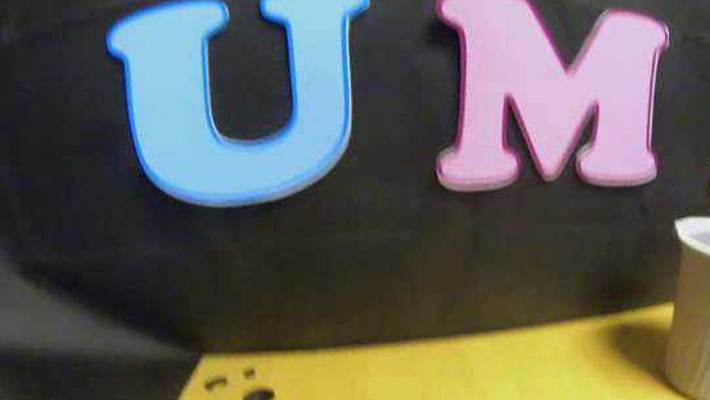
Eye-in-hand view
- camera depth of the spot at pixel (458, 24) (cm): 49
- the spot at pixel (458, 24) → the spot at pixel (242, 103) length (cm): 29
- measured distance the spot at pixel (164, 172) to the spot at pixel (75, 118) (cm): 18
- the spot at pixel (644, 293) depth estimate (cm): 62
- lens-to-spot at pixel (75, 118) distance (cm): 50
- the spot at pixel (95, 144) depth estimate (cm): 52
